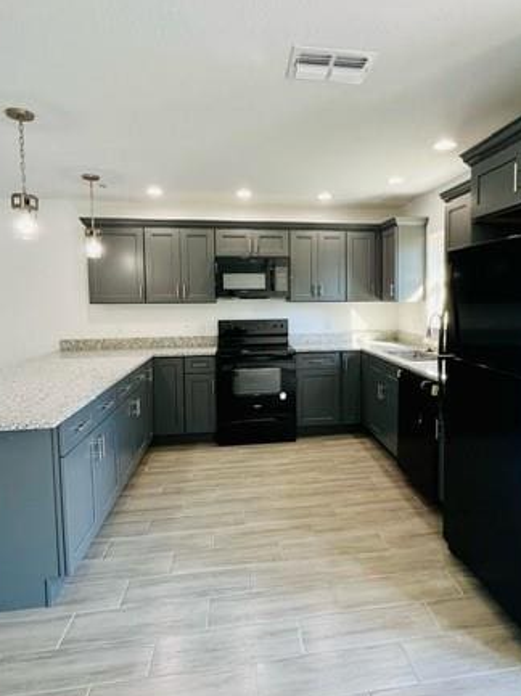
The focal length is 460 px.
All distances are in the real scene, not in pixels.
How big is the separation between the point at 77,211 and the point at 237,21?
368cm

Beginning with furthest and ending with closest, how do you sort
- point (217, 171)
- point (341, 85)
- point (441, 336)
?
point (217, 171), point (441, 336), point (341, 85)

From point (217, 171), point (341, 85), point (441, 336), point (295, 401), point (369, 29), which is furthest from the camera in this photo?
point (295, 401)

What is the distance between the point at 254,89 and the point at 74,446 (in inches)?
78.6

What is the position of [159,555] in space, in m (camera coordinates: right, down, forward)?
(-0.55, 1.16, 2.71)

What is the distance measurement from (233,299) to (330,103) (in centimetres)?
289

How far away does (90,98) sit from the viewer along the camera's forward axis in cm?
237

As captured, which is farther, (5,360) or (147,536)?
(5,360)

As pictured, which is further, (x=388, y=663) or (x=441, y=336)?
(x=441, y=336)

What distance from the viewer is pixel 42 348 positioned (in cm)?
494

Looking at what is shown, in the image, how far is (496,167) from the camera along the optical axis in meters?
2.14

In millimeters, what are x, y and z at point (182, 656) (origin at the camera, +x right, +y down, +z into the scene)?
(-305, 1254, 1966)

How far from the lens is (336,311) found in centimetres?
518

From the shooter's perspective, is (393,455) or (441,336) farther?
(393,455)

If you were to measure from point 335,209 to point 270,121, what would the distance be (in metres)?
2.66

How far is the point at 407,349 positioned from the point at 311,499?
6.13 ft

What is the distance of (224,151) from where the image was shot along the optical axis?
10.3ft

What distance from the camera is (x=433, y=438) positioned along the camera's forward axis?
9.56 ft

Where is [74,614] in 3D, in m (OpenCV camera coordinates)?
(-0.84, 1.23, 2.27)

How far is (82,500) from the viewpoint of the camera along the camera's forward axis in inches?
102

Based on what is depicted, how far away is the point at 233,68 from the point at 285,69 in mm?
225

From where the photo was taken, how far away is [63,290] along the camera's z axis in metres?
4.89

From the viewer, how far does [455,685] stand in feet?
5.60
